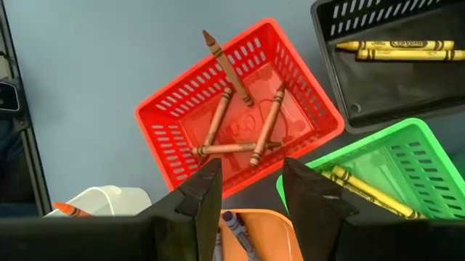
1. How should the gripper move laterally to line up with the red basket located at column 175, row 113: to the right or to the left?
Left
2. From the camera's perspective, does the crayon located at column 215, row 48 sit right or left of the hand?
Left
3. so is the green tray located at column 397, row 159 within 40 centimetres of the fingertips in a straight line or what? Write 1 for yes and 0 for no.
1
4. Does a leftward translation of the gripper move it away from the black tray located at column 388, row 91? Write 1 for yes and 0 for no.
1
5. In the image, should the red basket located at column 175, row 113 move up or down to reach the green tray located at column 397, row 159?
Down
